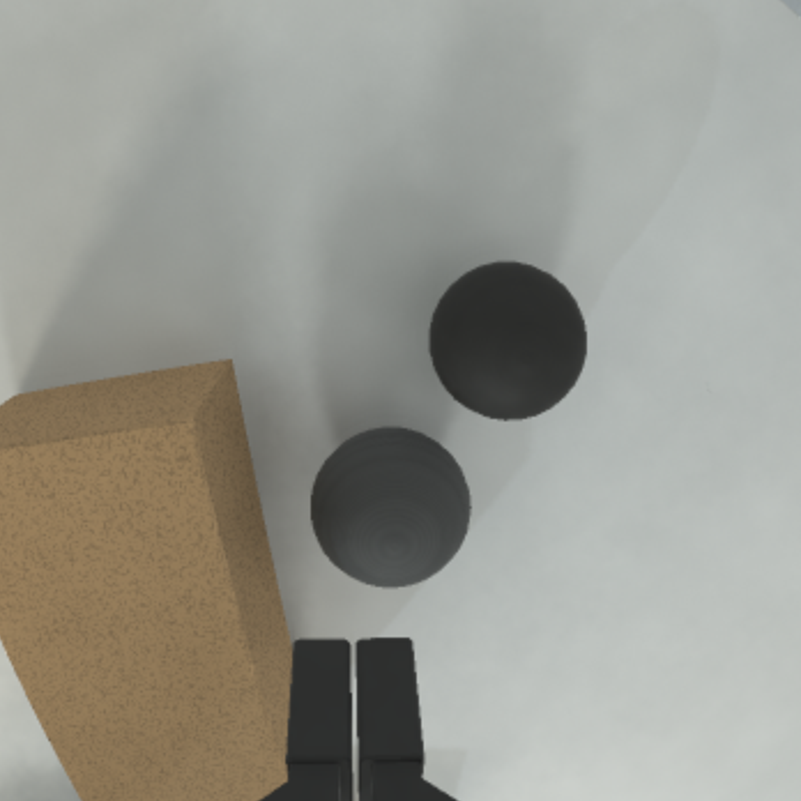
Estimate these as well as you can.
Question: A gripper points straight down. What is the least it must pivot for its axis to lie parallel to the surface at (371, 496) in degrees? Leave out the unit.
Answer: 53

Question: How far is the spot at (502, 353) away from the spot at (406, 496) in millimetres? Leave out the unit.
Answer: 40

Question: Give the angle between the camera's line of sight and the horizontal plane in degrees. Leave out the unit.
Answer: 72

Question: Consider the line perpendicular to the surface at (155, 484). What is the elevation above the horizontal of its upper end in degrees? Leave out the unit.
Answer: 90

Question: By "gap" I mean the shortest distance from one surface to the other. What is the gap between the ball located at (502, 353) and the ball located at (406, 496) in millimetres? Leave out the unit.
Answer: 12

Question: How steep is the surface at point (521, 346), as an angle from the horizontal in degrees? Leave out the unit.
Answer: 10

